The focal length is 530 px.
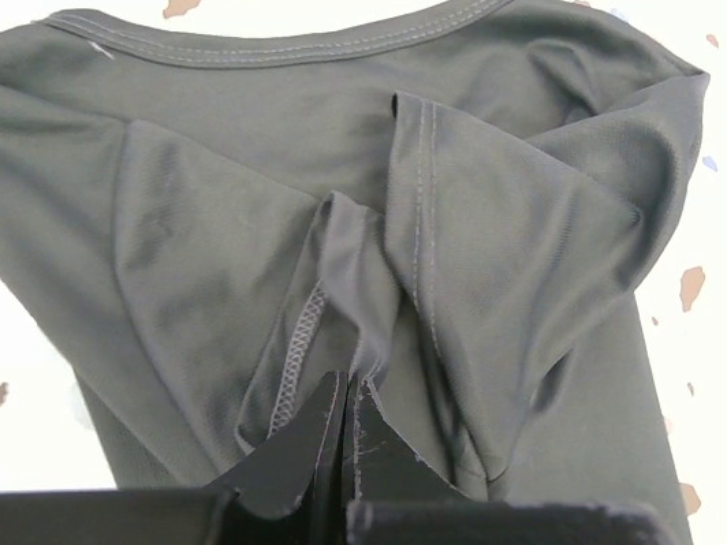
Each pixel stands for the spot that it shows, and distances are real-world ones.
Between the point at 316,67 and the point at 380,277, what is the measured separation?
9.1 centimetres

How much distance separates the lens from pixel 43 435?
0.606 feet

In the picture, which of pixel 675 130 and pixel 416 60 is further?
pixel 416 60

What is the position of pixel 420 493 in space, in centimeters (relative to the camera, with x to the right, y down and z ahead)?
(0.8, 3.1, 7.2)

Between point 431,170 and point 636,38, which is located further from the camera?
point 636,38

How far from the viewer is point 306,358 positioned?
0.19 meters

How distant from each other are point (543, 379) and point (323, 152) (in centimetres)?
13.0

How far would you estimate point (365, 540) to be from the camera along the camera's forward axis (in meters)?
0.03

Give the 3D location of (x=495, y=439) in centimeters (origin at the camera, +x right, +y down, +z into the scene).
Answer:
(5.1, 6.4, 20.0)

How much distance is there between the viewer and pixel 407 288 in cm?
19.8

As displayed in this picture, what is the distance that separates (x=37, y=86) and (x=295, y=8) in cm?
10.0

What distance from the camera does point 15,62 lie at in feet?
0.62

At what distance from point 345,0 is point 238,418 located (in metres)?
0.17

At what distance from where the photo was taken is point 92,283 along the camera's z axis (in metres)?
0.19

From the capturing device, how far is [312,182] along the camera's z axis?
0.695ft

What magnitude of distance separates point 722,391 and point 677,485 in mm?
53

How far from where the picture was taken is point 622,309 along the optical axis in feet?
0.78

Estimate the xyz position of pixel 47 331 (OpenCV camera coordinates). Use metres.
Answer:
(-0.108, 0.020, 0.183)

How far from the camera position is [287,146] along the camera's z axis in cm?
21.2

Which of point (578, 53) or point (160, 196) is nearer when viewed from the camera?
point (160, 196)

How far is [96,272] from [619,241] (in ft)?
0.65
